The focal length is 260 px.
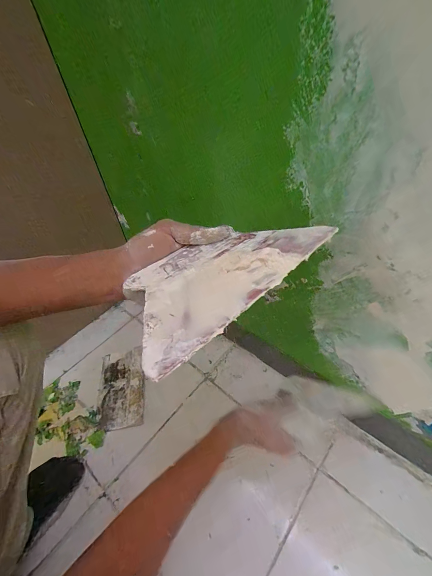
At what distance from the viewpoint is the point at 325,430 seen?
54.6 cm

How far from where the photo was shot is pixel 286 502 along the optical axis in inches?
18.53

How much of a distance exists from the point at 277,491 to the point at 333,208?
1.680ft

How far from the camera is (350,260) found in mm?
329

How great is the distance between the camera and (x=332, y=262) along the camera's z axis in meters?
0.349

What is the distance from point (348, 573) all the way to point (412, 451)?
235mm

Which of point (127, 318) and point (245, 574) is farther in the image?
point (127, 318)

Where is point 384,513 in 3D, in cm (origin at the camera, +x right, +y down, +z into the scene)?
(29.8, 39.9, 45.5)

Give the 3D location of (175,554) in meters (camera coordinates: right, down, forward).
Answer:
(-0.069, 0.455, 0.438)

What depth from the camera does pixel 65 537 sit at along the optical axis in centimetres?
45.1

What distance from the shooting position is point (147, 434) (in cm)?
56.9

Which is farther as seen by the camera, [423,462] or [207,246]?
[423,462]

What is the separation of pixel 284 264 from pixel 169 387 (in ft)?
1.706

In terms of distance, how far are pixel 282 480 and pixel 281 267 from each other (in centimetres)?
47.6

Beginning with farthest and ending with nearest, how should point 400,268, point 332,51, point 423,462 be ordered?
point 423,462
point 400,268
point 332,51

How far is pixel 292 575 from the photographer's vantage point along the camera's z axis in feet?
1.345

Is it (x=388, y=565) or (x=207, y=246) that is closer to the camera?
(x=207, y=246)

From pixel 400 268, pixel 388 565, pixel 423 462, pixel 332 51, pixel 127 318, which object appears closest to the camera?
pixel 332 51

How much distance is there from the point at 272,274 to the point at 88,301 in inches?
8.23

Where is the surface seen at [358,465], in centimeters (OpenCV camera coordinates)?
(28.1, 34.9, 50.5)

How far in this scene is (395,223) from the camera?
0.267 m

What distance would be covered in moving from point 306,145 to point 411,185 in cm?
11.0

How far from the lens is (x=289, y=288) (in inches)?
17.04
